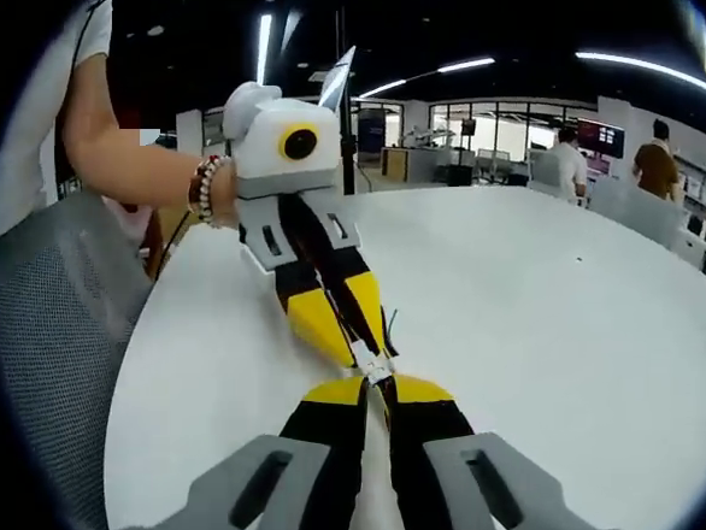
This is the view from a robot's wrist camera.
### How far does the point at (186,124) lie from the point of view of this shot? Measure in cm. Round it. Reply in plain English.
Seen from the camera, the point at (186,124) lies at a depth of 436cm.

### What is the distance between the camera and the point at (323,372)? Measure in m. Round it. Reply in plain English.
Looking through the camera, the point at (323,372) is about 0.16m away.

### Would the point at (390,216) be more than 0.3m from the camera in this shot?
Yes

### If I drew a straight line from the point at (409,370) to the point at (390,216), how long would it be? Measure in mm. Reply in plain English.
The distance separating the point at (409,370) and the point at (390,216) is roughly 354mm.

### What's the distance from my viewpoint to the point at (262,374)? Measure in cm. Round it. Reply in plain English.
The point at (262,374) lies at roughly 16cm from the camera.

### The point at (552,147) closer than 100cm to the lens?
No

